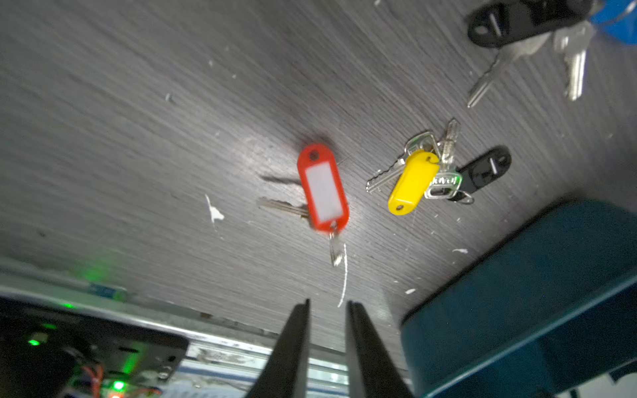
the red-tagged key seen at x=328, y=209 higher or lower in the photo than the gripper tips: Higher.
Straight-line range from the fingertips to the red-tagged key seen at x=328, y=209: 0.05 m.
